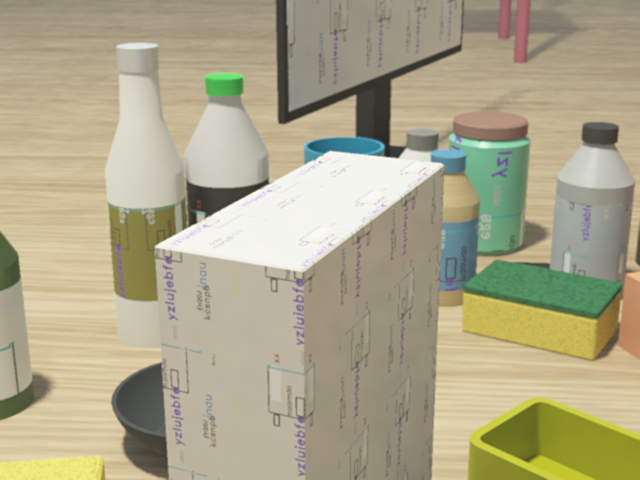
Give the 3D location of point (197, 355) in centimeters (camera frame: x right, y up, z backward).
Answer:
(-4.5, -4.2, -35.7)

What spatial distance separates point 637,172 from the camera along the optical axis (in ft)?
4.123

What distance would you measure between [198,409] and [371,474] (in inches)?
3.78

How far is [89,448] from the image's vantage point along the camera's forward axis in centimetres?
62.7

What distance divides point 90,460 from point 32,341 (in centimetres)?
25.0

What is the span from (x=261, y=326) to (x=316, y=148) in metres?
0.642

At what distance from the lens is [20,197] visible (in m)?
1.158

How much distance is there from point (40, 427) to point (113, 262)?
0.154 m

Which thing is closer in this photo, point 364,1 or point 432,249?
point 432,249

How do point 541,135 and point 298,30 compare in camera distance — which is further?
point 541,135

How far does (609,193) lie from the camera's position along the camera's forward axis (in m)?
0.813

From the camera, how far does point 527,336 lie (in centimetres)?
76.5

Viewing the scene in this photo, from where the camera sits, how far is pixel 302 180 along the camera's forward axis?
1.411 ft

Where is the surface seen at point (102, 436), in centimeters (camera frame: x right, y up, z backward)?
(-14.3, -12.9, -64.1)

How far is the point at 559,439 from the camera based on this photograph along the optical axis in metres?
0.599

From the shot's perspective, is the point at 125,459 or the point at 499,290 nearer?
the point at 125,459

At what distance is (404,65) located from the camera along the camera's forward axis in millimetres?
1248
